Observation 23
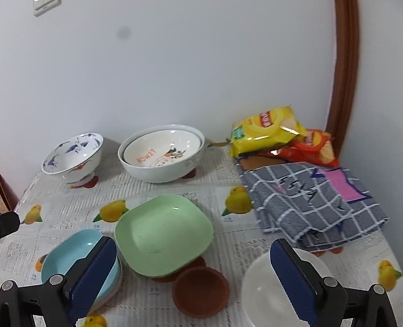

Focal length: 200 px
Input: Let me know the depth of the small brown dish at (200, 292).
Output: approximately 21.3 cm
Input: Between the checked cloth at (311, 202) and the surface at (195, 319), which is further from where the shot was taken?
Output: the checked cloth at (311, 202)
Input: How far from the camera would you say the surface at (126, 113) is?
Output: approximately 48.8 cm
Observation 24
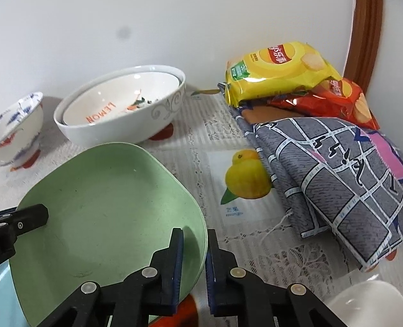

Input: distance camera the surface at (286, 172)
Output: approximately 17.8 cm
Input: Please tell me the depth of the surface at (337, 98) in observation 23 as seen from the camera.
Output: approximately 48.1 cm
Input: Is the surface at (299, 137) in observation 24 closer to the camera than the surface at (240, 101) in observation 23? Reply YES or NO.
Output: YES
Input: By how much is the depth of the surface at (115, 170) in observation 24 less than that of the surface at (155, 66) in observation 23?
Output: 27.8 cm
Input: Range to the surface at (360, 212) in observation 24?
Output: approximately 10.7 cm
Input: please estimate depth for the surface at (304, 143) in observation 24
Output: approximately 19.3 cm
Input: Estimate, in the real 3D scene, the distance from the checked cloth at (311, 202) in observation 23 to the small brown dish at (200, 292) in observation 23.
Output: approximately 24.7 cm
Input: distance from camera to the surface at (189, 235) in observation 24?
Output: approximately 11.4 cm
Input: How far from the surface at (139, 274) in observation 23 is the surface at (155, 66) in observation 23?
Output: approximately 44.3 cm
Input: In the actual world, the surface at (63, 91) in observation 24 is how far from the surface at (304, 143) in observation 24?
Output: approximately 42.7 cm
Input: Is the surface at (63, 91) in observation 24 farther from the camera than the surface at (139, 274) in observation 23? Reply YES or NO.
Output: YES
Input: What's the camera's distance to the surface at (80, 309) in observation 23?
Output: approximately 5.2 cm
